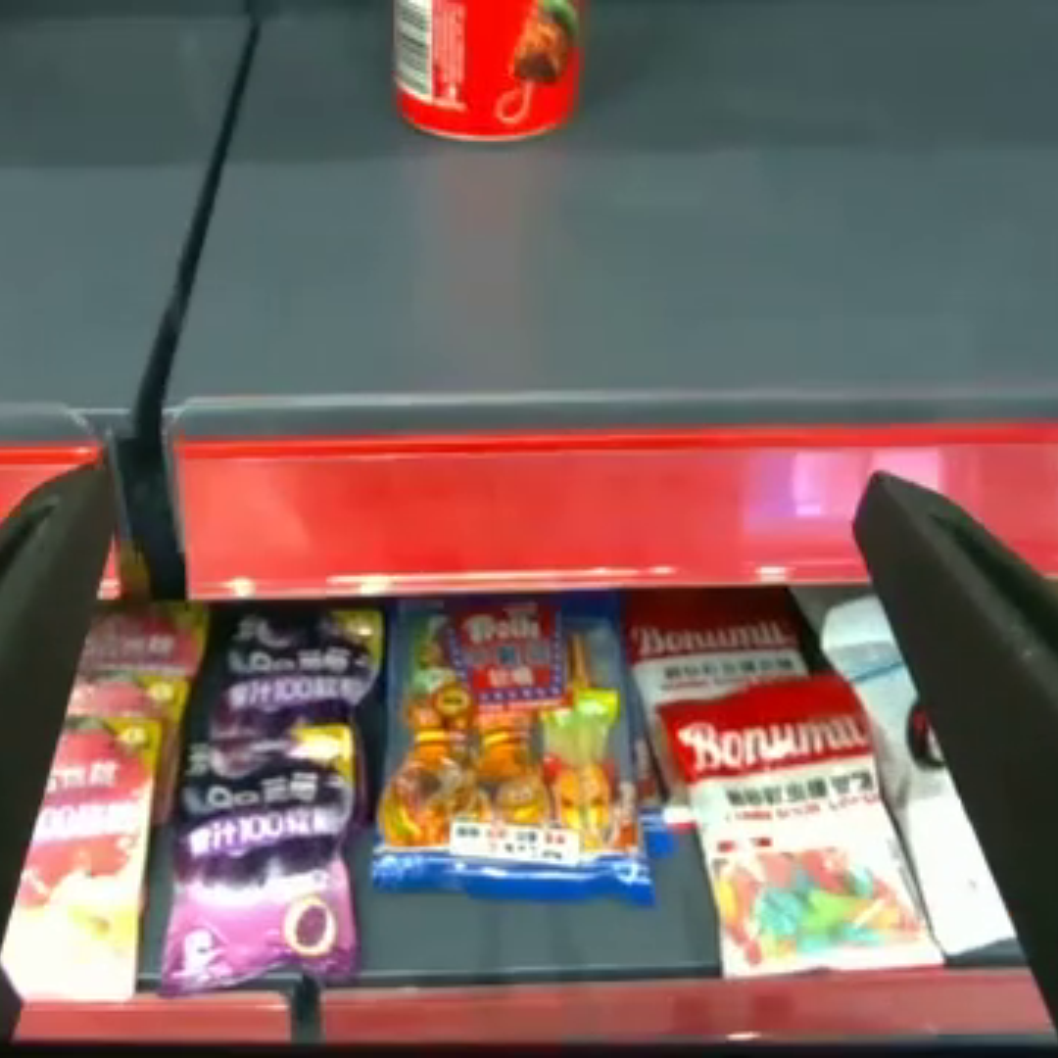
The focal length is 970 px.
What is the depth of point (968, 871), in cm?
55.7
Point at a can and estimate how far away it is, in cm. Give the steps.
Pixel: (489, 57)
Edges: (395, 70), (577, 70)
Size in the image = 577 - 395 = 182 px
Physical size ≈ 6.4 cm
Distance = focal length * physical size / size in the image = 970 * 6.4 / 182 = 34.1 cm
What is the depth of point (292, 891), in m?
0.550
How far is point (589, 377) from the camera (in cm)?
23.9
